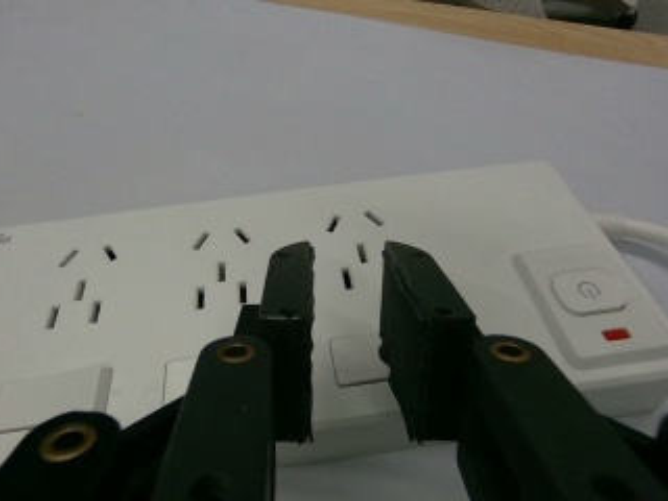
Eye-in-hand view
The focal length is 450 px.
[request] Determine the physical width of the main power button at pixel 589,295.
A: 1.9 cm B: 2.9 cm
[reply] A
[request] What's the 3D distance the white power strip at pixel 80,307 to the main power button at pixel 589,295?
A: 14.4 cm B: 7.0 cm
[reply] A
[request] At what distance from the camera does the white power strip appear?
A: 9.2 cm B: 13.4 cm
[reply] B
